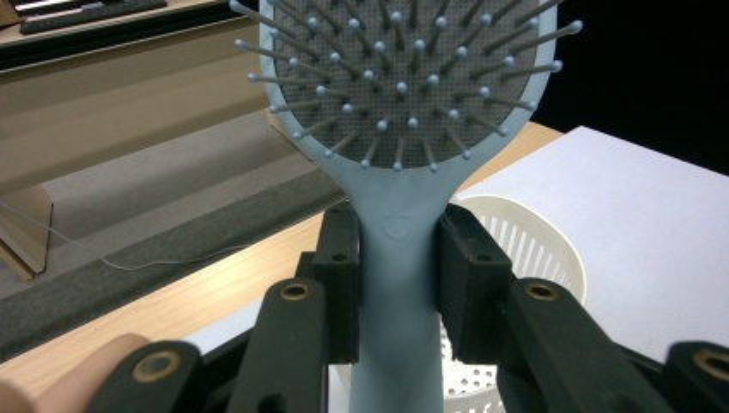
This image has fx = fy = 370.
Distance from the spot at pixel (x=239, y=198) to the spot at pixel (x=282, y=133) in feet? Format: JSON
=> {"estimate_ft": 1.9}
Distance from the spot at pixel (x=100, y=283) to the spot at pixel (x=688, y=248) in feet? Format: JSON
=> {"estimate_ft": 5.4}
Distance from the spot at pixel (x=159, y=363) to the spot at pixel (x=580, y=214) in feet? Format: JSON
=> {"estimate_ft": 1.4}
Which is farther from the spot the photo was taken from, the spot at pixel (x=282, y=133) or the spot at pixel (x=159, y=363)? Format: JSON
=> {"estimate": "spot at pixel (x=282, y=133)"}
In this picture, how far from the camera is the spot at pixel (x=239, y=198) in feet? Format: JSON
=> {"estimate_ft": 5.6}
I want to know how far the spot at pixel (x=580, y=214) is from the camera. I need it in feet. Format: JSON
=> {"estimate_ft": 1.3}
Where along the depth axis is the spot at pixel (x=262, y=92), counting from the camera in feet? Format: JSON
=> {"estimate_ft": 5.3}
Okay, the spot at pixel (x=100, y=283) versus the spot at pixel (x=688, y=248): which one's closer to the camera? Format: JSON
=> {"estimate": "spot at pixel (x=688, y=248)"}
